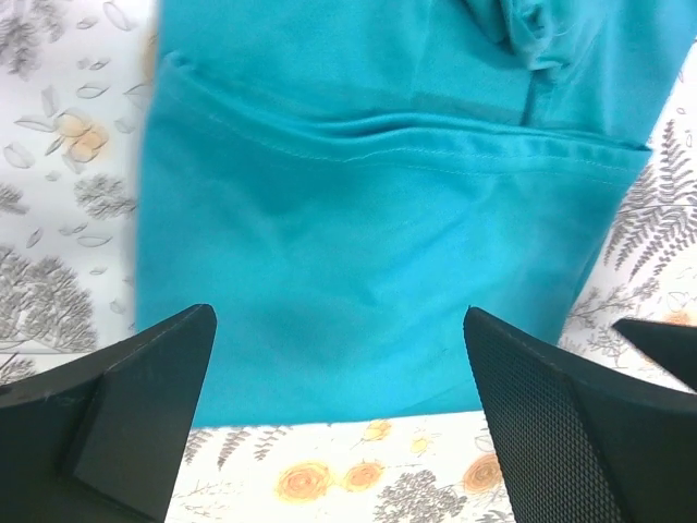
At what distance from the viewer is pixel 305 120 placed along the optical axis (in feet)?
0.569

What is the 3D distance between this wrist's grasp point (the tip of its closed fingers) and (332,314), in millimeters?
60

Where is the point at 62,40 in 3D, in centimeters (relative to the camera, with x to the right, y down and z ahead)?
(-9.5, -7.7, 14.5)

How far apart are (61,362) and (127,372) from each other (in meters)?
0.127

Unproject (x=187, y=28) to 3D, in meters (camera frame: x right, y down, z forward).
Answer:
(-0.054, -0.084, 0.151)

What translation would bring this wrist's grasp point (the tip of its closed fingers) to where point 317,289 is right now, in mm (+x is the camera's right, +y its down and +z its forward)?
(-9, -7, 55)

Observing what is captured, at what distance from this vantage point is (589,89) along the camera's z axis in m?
0.200

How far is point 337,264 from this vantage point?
202 mm

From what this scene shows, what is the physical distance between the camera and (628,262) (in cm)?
27.4

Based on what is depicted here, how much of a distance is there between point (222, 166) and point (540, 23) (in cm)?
13.8

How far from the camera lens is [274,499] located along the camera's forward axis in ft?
0.870

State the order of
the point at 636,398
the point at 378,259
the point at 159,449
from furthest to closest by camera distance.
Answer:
1. the point at 378,259
2. the point at 159,449
3. the point at 636,398

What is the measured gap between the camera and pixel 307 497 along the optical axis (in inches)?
10.75

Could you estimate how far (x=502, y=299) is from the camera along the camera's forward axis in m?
0.234

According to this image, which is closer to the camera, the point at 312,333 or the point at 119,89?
the point at 119,89

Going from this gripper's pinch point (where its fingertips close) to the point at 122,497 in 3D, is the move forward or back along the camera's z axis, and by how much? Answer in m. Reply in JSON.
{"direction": "back", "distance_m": 0.060}

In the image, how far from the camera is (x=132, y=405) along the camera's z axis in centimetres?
9.3

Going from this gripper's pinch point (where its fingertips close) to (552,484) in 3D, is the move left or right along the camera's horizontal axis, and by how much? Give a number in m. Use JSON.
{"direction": "right", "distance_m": 0.045}

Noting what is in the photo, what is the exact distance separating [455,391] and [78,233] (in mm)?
204

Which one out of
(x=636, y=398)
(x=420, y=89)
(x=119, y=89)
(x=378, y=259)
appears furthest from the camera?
(x=378, y=259)

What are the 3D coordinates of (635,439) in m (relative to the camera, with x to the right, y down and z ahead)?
(0.044, 0.026, 0.062)

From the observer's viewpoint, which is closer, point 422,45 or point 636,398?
point 636,398

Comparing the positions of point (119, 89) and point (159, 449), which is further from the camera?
point (119, 89)

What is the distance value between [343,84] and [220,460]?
207 mm

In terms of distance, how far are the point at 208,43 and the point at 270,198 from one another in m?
0.062

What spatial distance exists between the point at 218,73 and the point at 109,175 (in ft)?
0.191

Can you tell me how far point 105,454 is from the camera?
8.3 cm
